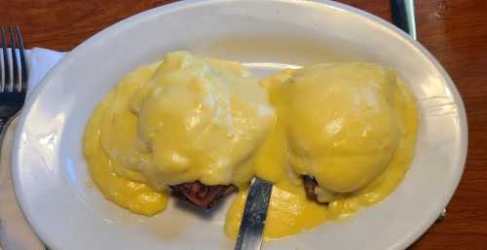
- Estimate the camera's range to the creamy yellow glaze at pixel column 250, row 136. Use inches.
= 19.3
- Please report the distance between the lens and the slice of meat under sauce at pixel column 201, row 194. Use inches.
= 19.3
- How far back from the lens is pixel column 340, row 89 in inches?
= 19.3
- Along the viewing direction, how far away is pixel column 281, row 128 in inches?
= 19.8
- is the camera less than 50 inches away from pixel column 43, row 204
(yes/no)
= Yes.
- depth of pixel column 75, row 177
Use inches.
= 20.6
